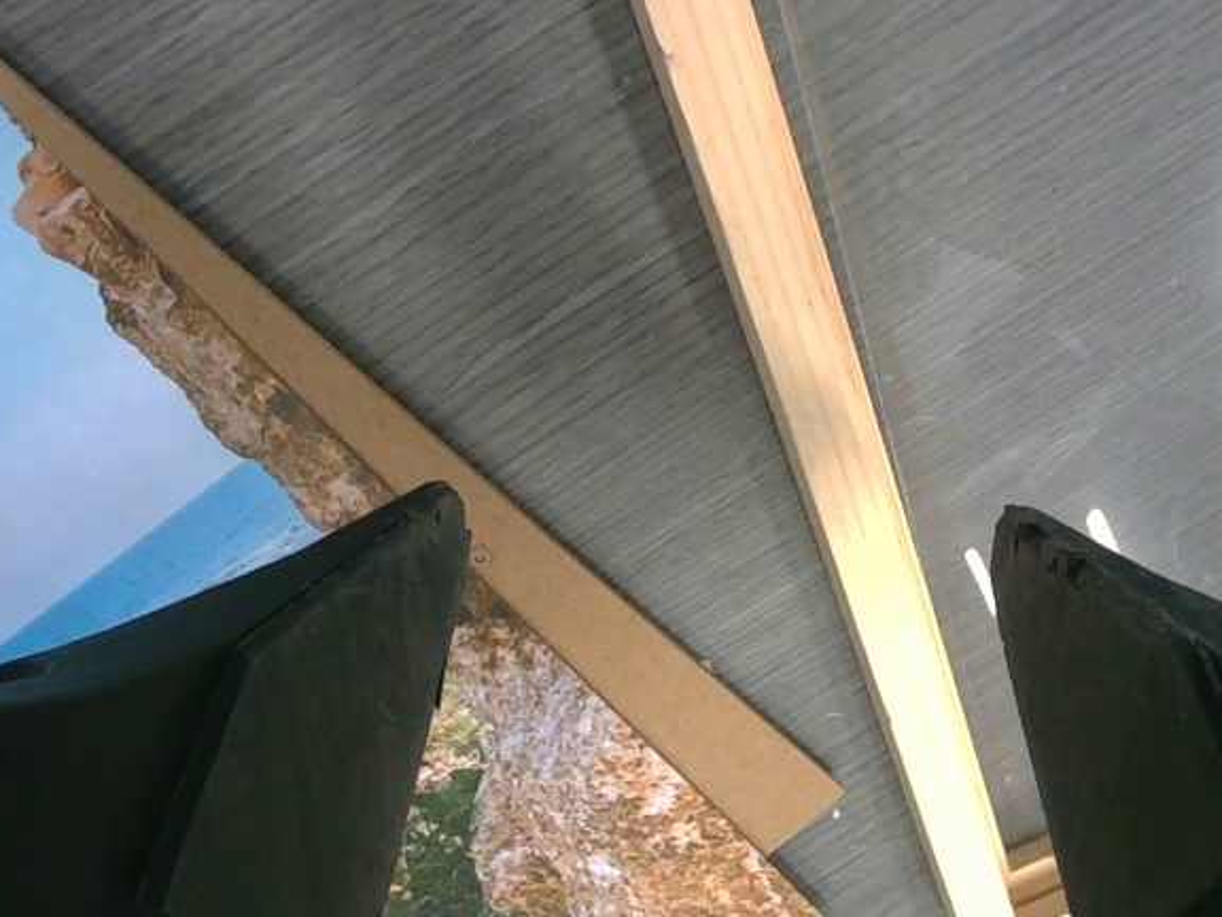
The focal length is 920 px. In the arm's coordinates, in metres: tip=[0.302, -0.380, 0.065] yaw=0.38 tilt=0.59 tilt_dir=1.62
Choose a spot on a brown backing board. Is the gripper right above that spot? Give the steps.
Brown backing board: pixel (769, 788)
Where the gripper would land: (681, 423)
Gap right in the picture ~ 0.020 m
Gap up in the picture ~ -0.100 m
Picture right, in the arm's axes = (cos(yaw), sin(yaw)) = (cos(0.38), sin(0.38)) = (0.929, 0.371)
Picture up, in the arm's axes = (-sin(yaw), cos(yaw)) = (-0.371, 0.929)
Move = gap right * picture right + gap up * picture up = 0.020 * (0.929, 0.371) + (-0.100) * (-0.371, 0.929) = (0.056, -0.085) m
New position = tip + move = (0.302, -0.380) + (0.056, -0.085) = (0.358, -0.465) m
Length of the move = sqrt(0.056**2 + (-0.085)**2) = 0.102 m
Lined up (within 0.02 m)? 0.102 >= 0.02, so no
